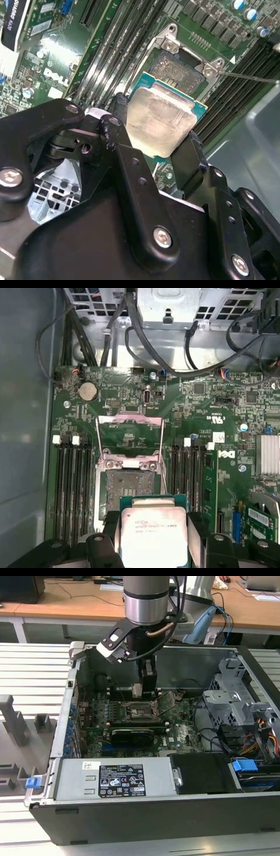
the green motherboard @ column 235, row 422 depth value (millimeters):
253
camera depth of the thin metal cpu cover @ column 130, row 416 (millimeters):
255
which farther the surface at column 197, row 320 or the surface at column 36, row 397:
surface at column 197, row 320
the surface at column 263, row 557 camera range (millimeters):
96
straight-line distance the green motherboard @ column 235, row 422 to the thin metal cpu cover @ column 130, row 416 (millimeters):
116
